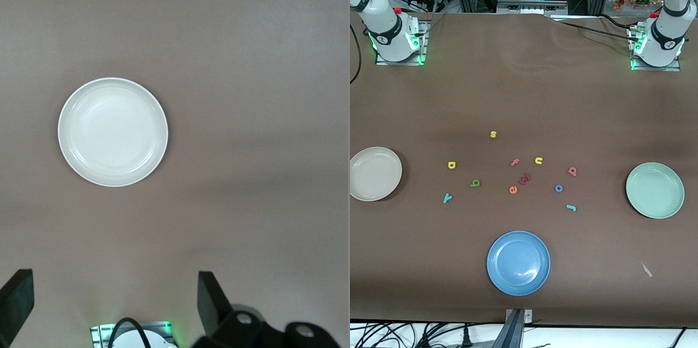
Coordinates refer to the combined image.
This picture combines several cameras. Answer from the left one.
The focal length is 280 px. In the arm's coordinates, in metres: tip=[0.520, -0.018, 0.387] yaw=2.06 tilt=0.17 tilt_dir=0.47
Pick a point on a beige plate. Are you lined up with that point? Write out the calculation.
Beige plate: at (113, 132)
Spot straight below the gripper: (129, 148)
Offset right in the image ≈ -0.030 m
Offset up in the image ≈ 0.031 m
Image right, in the arm's axes = (cos(yaw), sin(yaw)) = (cos(2.06), sin(2.06)) = (-0.470, 0.883)
Image up, in the arm's axes = (-sin(yaw), cos(yaw)) = (-0.883, -0.470)
Move = offset right * image right + offset up * image up = -0.030 * (-0.470, 0.883) + 0.031 * (-0.883, -0.470) = (-0.013, -0.041) m
Target = tip + move = (0.520, -0.018) + (-0.013, -0.041) = (0.507, -0.059) m
Length of the move = sqrt((-0.013)^2 + (-0.041)^2) = 0.043 m
Lined up (within 0.02 m)? 0.043 >= 0.02, so no
